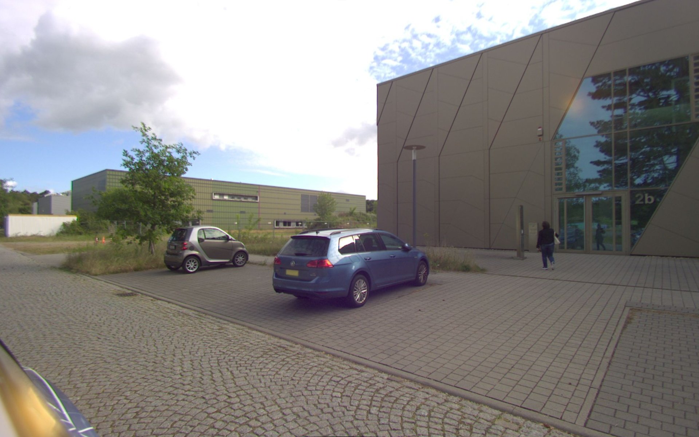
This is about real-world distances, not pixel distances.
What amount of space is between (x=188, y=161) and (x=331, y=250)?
10.9 meters

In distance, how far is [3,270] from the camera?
13.3 meters

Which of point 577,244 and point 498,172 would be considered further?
point 498,172

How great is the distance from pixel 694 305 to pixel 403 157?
15916 millimetres

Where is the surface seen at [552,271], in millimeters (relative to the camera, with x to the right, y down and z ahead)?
(6254, 1570, 10876)

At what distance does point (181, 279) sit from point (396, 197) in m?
13.8

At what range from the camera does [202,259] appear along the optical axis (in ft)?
40.8

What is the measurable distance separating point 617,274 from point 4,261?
2412 cm

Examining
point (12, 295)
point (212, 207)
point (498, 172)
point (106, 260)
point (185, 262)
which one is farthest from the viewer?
point (212, 207)

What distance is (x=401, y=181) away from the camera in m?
21.5

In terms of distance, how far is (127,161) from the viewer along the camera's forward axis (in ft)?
51.1

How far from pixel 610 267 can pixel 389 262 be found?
8168 millimetres

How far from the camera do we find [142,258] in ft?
48.0

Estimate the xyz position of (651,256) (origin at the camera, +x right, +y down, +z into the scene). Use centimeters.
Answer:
(1176, 146, 1390)

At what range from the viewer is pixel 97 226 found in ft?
146

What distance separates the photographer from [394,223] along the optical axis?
21865 mm

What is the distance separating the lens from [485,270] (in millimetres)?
11172

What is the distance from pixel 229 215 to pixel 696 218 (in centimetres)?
7133

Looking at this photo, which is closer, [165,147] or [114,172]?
[165,147]

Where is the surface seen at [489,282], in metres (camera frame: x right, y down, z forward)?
(3.65, 1.60, 9.12)

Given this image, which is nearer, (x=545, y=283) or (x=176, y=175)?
(x=545, y=283)

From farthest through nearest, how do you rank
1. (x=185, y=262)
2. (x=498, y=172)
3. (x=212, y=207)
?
(x=212, y=207) > (x=498, y=172) > (x=185, y=262)

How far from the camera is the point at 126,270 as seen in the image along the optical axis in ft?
42.1
